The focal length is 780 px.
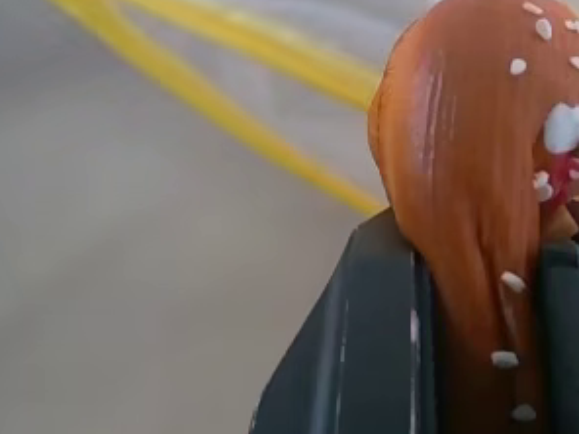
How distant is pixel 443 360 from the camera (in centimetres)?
6.8

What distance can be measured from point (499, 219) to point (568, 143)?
13 mm

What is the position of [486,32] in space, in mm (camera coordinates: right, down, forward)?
(20, -19, 75)

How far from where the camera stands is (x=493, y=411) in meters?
0.066

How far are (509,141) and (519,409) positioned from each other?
2.4 cm

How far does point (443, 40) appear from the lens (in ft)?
0.246

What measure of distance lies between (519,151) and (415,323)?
20mm

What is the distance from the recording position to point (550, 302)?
65mm

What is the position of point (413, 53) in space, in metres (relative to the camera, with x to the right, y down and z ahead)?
(0.013, -0.017, 0.078)

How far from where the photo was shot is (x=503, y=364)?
0.066m

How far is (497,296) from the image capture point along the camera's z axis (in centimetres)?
6.8

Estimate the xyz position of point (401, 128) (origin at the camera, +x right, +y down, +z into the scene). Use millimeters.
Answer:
(11, -9, 76)

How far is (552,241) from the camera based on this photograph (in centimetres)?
7.2

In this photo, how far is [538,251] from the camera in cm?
7.1

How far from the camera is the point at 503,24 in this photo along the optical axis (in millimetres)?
76
